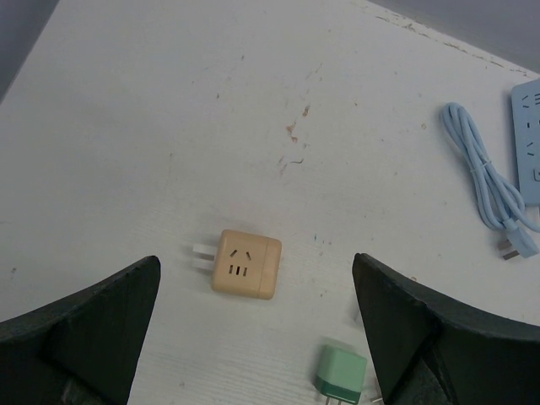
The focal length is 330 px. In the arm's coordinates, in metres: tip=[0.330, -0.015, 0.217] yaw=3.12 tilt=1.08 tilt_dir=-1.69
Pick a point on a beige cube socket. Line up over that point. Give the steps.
Beige cube socket: pixel (246, 267)
Going straight down, the gripper lands at: (233, 270)
Offset right in the picture ≈ 0.012 m
Offset up in the picture ≈ 0.003 m
Picture right, in the arm's axes = (cos(yaw), sin(yaw)) = (cos(3.12), sin(3.12)) = (-1.000, 0.022)
Picture up, in the arm's axes = (-sin(yaw), cos(yaw)) = (-0.022, -1.000)
Move = offset right × picture right + offset up × picture up = 0.012 × (-1.000, 0.022) + 0.003 × (-0.022, -1.000) = (-0.012, -0.003) m
Target = tip + move = (0.330, -0.015) + (-0.012, -0.003) = (0.318, -0.018) m
Distance to move = √((-0.012)² + (-0.003)²) = 0.012 m
Already lined up (within 0.02 m)? 0.012 < 0.02, so yes
